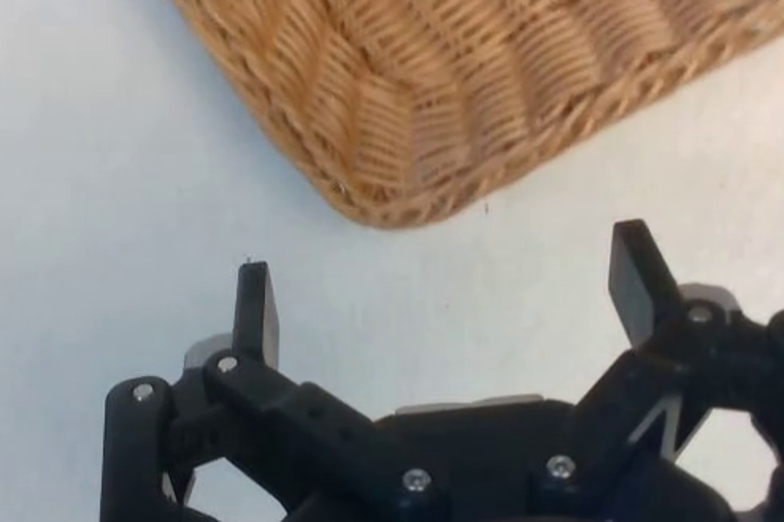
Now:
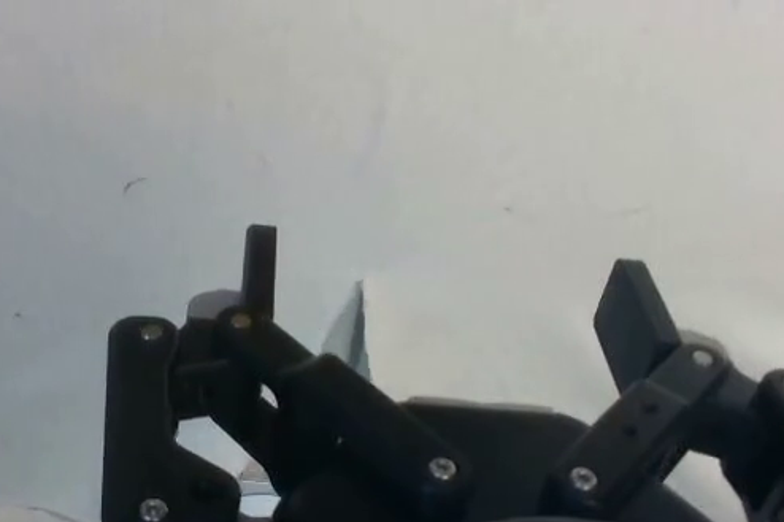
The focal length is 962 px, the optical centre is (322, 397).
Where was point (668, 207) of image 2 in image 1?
out of view
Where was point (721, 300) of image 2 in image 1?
out of view
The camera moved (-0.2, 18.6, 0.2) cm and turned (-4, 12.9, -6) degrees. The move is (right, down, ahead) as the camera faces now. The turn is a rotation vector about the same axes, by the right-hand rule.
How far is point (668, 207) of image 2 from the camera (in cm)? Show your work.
Match in image 1: out of view, so can't triangulate
Depth by eye ~ 58.8 cm
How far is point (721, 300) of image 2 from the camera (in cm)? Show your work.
Match in image 1: out of view, so can't triangulate
Depth by eye ~ 63.0 cm
